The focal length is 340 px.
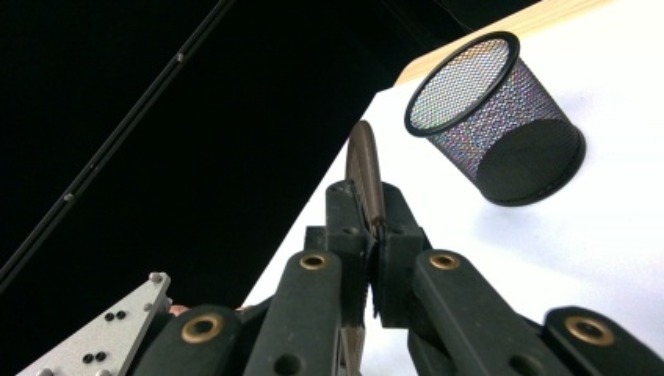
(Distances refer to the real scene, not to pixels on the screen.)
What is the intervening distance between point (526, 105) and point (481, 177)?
0.194ft

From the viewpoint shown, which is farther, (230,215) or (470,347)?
(230,215)

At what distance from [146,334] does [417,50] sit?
150.1 centimetres

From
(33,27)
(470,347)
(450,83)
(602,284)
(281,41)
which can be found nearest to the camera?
(470,347)

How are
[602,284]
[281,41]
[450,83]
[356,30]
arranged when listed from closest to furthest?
[602,284] → [450,83] → [281,41] → [356,30]

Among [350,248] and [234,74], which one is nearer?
[350,248]

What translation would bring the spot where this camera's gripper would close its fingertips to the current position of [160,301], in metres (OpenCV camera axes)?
(-0.102, 0.055, 0.071)

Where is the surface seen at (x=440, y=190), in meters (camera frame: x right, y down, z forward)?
(0.109, 0.003, 0.338)

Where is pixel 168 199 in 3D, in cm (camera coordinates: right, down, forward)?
(-54.4, 4.2, 113.3)

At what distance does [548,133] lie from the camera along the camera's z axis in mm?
223

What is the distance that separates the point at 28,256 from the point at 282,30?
109.4cm

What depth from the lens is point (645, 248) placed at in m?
0.180

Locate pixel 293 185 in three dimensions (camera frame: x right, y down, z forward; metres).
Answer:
(-0.149, -0.007, 1.351)

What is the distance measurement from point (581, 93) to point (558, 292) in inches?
6.59

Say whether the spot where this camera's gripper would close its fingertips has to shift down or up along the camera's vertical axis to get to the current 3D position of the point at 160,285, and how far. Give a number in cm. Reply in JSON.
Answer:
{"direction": "down", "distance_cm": 4.8}

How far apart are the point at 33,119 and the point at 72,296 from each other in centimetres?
53.6

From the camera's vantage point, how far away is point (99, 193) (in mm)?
1040

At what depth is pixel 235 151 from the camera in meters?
1.228

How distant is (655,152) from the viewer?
0.666 ft

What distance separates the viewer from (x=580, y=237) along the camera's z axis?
20.8 cm

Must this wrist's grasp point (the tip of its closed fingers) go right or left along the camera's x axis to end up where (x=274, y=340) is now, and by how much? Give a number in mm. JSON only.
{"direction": "left", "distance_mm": 17}

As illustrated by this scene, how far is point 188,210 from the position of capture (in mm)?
1168

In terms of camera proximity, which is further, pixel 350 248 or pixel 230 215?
pixel 230 215

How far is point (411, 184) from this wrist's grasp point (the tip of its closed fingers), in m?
0.284

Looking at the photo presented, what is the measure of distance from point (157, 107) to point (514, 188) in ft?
3.684

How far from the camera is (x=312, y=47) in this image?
4.461 ft

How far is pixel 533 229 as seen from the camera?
236 mm
